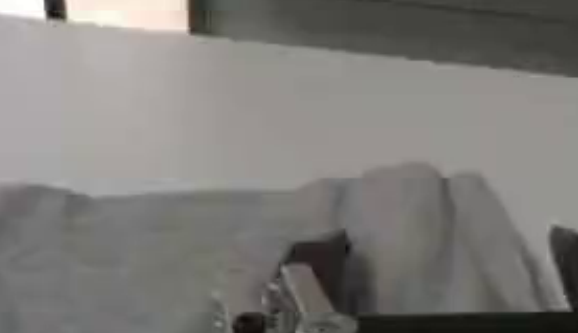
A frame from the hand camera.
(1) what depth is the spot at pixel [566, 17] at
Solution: Approximately 115.2cm
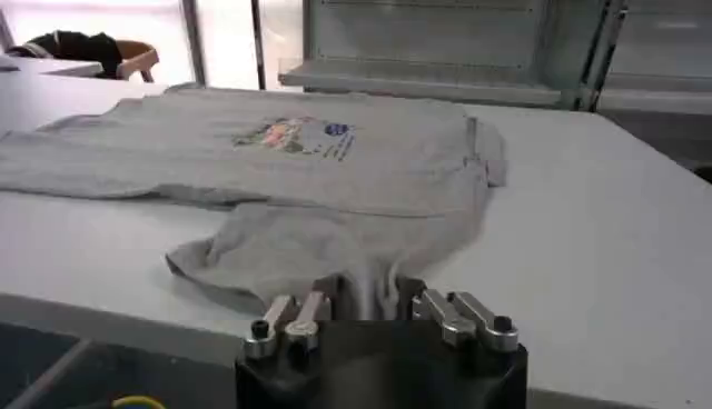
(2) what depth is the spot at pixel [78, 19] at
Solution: Approximately 195.3cm
